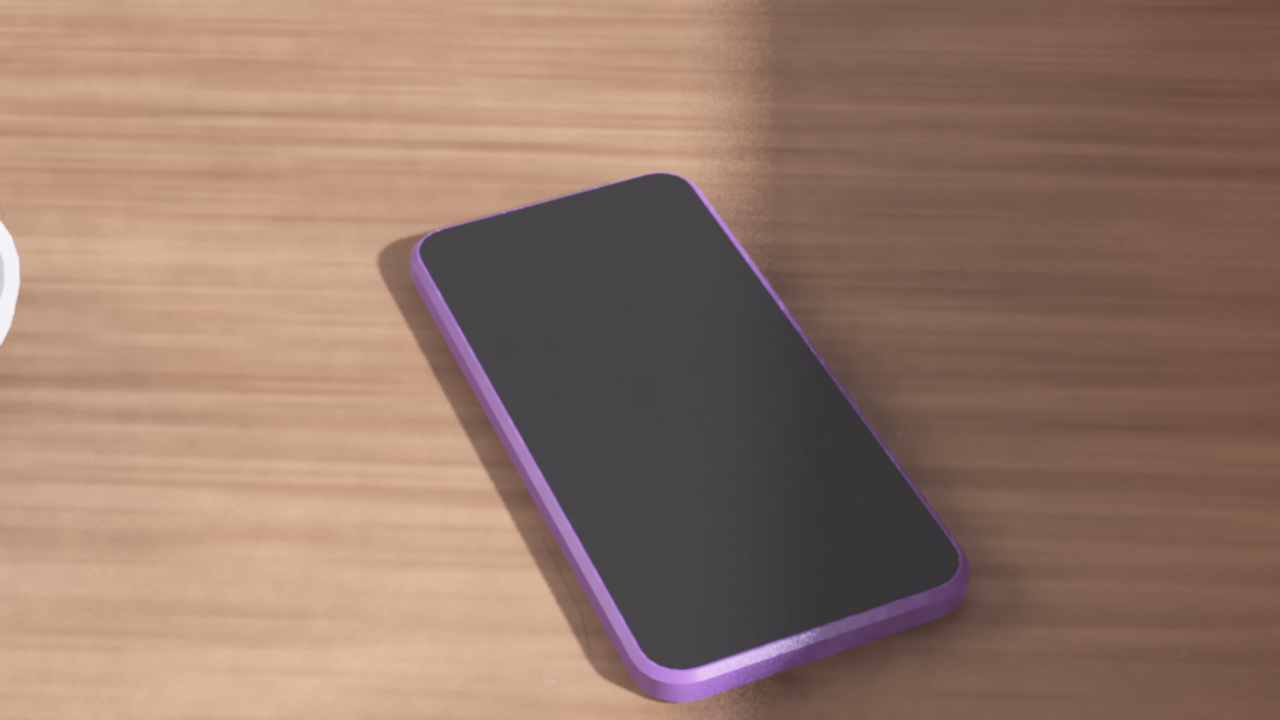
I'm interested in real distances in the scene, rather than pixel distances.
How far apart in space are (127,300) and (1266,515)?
9.63 inches

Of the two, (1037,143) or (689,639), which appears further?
(1037,143)

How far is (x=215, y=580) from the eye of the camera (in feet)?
1.448

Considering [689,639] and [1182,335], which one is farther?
[1182,335]

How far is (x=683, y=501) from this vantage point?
0.444m

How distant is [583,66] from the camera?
0.568 meters

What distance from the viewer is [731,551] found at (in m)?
0.434

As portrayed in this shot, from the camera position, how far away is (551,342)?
1.573 ft

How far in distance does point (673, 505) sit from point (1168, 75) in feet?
0.647

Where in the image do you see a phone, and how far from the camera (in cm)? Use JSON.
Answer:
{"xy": [684, 437], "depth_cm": 45.8}

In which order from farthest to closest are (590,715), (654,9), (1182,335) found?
(654,9) → (1182,335) → (590,715)

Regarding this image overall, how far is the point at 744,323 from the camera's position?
0.483 metres

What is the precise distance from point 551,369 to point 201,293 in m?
0.086

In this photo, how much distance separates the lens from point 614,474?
0.450 metres

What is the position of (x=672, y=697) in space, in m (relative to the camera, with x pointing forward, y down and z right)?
(0.415, 0.061, 0.006)

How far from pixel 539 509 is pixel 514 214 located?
86mm

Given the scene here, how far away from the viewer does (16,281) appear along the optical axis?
0.474m

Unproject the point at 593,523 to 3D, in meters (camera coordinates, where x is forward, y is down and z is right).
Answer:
(0.440, 0.031, -0.009)
